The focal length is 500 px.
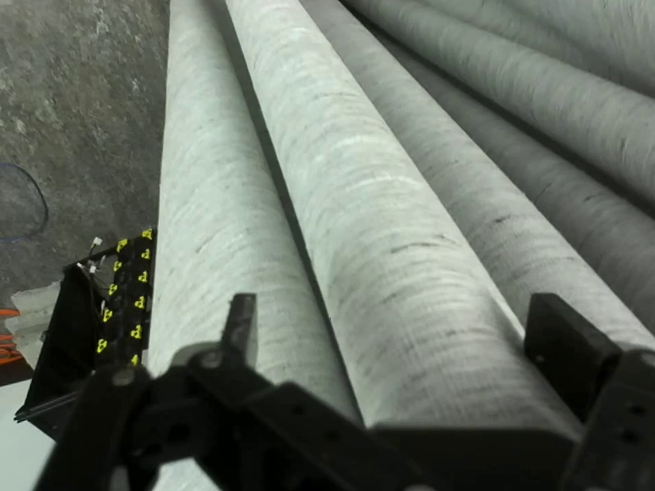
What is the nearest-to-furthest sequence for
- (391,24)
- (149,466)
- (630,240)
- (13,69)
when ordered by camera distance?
(149,466)
(630,240)
(391,24)
(13,69)

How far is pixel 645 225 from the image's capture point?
0.373 meters

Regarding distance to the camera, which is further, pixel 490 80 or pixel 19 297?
pixel 19 297

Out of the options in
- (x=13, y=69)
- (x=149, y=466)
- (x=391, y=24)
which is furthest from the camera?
(x=13, y=69)

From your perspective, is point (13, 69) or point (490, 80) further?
point (13, 69)

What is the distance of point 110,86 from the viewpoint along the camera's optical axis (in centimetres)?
142.0

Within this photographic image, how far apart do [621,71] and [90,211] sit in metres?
1.573

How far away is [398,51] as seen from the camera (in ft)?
2.509

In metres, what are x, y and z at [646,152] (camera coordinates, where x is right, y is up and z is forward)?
(0.223, 0.065, 0.369)

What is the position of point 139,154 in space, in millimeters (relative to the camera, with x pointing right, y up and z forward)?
(-598, 290, 1554)

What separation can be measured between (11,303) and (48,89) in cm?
85.2

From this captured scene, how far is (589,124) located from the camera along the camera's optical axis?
0.416 metres

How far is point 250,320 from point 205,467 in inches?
1.54

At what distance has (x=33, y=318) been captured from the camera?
68.46 inches

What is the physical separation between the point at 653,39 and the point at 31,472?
1.866 m

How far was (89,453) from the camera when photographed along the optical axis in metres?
0.084

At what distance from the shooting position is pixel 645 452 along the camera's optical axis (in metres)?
0.084

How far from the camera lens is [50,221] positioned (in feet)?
5.309

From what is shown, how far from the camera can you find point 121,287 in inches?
59.09

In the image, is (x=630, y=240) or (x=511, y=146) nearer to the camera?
(x=630, y=240)

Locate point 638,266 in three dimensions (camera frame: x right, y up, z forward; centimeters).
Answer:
(20.7, -1.4, 35.1)

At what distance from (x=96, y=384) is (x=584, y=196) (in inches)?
16.12

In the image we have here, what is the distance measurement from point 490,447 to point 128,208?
1717 mm
